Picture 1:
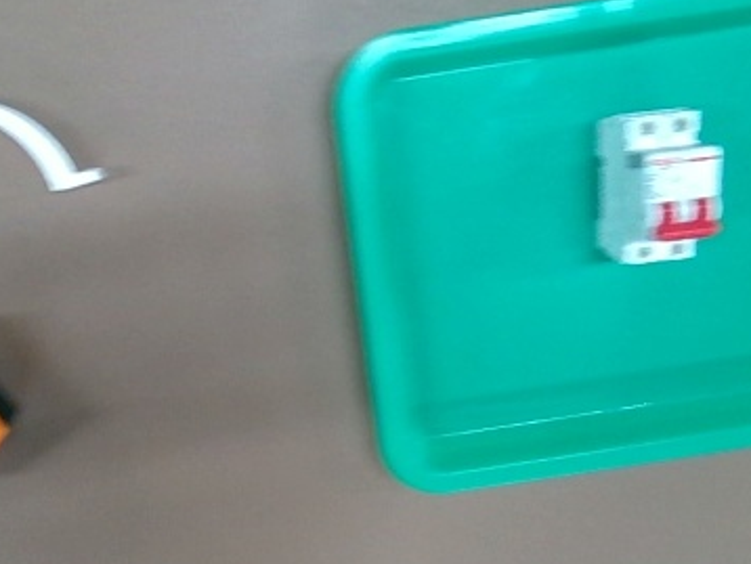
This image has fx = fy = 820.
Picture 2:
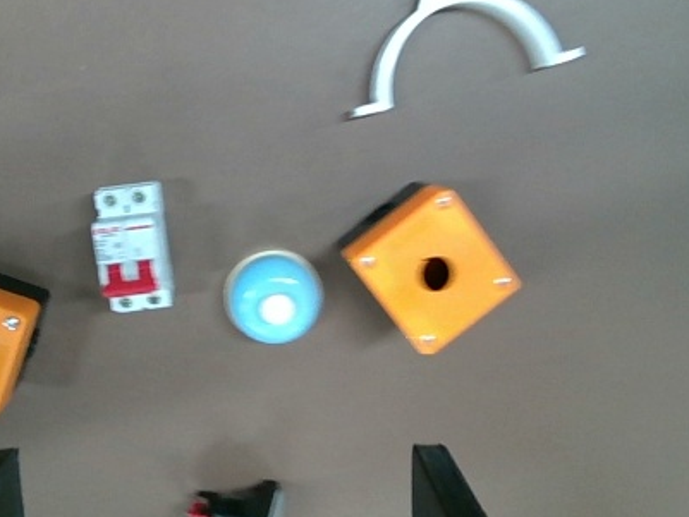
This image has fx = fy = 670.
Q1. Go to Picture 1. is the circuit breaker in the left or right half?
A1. right

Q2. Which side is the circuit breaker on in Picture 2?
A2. left

